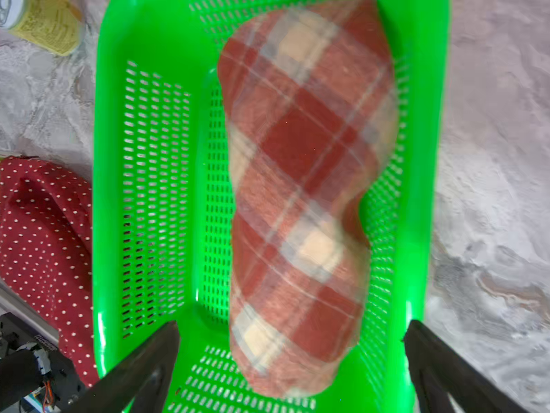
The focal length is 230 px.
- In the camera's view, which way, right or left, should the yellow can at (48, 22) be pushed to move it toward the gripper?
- Right
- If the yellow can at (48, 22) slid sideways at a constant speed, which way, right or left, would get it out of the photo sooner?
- Left
